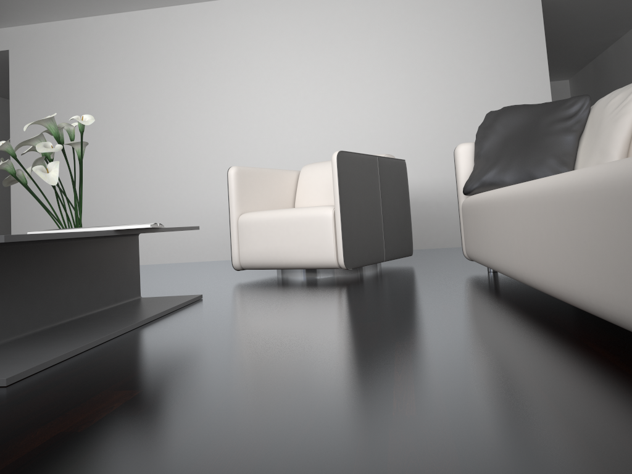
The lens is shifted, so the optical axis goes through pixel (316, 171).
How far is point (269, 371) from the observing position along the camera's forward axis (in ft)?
3.66

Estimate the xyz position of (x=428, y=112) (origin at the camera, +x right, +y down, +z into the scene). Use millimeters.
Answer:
(1005, -530, 4873)

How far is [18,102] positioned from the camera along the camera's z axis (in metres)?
5.52

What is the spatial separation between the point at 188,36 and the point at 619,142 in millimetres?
4165

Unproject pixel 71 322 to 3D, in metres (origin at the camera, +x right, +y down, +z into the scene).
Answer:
(-0.82, 0.51, 1.83)

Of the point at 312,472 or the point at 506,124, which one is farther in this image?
the point at 506,124

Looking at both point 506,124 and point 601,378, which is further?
point 506,124

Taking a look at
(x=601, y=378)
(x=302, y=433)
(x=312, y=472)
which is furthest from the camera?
(x=601, y=378)

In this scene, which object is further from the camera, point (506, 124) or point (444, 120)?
point (444, 120)

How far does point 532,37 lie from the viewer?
4787 mm

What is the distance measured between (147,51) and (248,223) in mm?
2997

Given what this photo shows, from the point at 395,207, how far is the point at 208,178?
2.40 m

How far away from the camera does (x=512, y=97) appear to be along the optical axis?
4.77 m

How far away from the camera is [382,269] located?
317 cm

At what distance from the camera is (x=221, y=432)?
0.80 m

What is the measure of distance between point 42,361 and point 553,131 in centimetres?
217

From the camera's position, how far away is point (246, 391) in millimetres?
993

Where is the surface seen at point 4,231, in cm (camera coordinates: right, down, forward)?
(-417, 79, 726)

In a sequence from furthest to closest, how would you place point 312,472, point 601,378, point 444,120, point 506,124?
point 444,120
point 506,124
point 601,378
point 312,472

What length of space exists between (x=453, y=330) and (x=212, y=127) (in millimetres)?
4100

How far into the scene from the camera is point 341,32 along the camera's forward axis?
5.06 metres

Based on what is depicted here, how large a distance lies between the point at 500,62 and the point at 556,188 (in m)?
3.82

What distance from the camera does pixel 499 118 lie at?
271 cm
